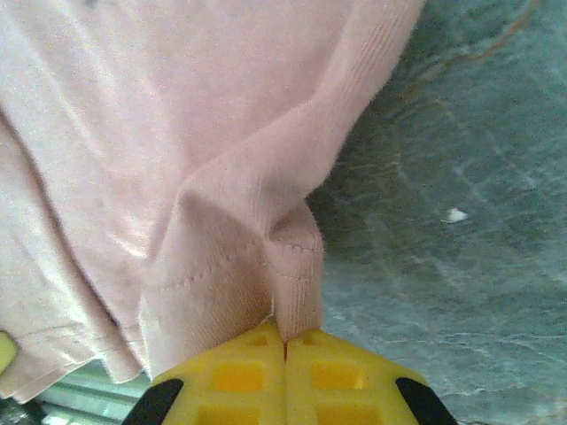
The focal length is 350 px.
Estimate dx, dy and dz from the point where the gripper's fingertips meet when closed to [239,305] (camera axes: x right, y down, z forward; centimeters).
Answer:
(-1.3, -0.9, 0.1)

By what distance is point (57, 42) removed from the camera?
110 millimetres

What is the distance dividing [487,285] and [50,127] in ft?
0.501

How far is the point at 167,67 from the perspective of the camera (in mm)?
98

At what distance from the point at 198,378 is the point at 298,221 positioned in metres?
0.042

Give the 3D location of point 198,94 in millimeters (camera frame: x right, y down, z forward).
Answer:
(-25, -32, 97)

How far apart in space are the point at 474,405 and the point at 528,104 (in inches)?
3.63

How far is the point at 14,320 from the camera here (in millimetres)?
188

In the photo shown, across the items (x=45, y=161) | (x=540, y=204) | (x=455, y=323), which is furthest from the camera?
(x=45, y=161)

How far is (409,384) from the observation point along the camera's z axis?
6.2 centimetres

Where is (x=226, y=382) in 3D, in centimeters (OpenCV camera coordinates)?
(-1.3, 3.6, 7.2)

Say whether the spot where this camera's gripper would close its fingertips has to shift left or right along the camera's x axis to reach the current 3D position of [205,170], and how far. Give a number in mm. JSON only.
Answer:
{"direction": "left", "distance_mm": 22}

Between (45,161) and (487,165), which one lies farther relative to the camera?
(45,161)

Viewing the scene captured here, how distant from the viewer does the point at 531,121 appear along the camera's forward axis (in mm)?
69

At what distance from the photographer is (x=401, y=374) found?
0.065 meters

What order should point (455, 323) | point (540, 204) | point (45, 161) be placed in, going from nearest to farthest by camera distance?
point (540, 204) → point (455, 323) → point (45, 161)

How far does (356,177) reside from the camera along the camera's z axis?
0.090 metres

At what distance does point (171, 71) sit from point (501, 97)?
8.3cm

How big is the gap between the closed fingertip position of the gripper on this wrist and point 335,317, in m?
0.026

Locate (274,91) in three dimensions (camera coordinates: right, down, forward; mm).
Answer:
(-3, -30, 88)

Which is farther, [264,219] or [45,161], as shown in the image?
[45,161]

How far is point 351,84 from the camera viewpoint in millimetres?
74

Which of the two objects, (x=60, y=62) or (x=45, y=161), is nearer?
(x=60, y=62)

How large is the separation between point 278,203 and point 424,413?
0.051m

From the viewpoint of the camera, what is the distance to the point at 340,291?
0.109m

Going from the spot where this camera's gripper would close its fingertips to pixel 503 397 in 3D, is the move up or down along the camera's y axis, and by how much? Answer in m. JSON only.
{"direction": "down", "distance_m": 0.020}
